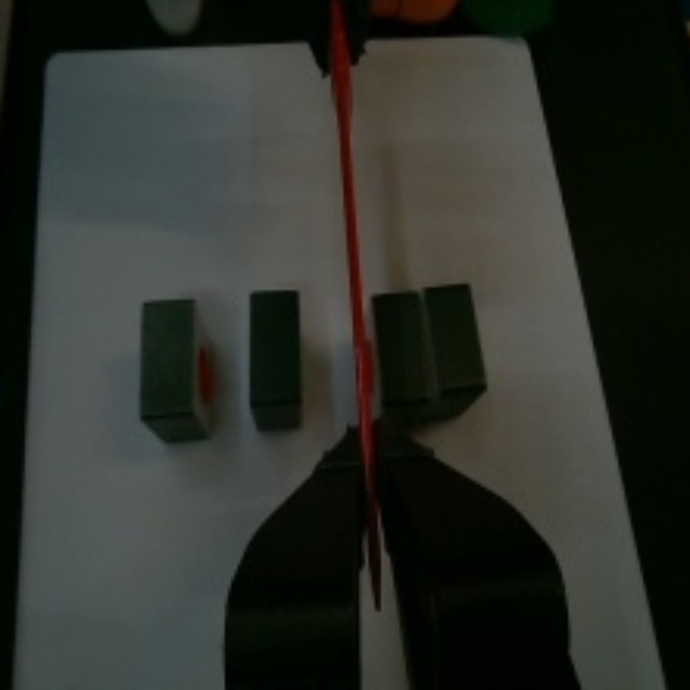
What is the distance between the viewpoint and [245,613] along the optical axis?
70 mm

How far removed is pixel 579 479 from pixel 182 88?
0.25m

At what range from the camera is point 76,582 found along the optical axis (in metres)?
0.19

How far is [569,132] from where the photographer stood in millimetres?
267

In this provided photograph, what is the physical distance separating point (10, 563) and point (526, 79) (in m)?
0.31

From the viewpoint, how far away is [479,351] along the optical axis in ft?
0.61

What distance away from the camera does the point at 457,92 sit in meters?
0.27

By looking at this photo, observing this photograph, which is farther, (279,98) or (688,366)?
(279,98)

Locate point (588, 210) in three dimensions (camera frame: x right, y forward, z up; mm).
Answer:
(129, 252, 53)

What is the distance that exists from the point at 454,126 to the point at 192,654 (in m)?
0.23

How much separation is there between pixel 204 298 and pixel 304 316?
0.158 ft

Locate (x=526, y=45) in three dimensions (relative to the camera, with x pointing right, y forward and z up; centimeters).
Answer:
(10.7, 28.4, 13.3)

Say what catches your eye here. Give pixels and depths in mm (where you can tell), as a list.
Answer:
- white cutting board (551,185): 256 mm
- knife (354,282)

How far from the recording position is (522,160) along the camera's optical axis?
260 mm

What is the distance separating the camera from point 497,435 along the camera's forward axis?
216mm

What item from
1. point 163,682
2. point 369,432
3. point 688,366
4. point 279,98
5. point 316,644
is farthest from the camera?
point 279,98

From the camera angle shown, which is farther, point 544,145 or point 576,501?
point 544,145

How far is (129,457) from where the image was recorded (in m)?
0.21
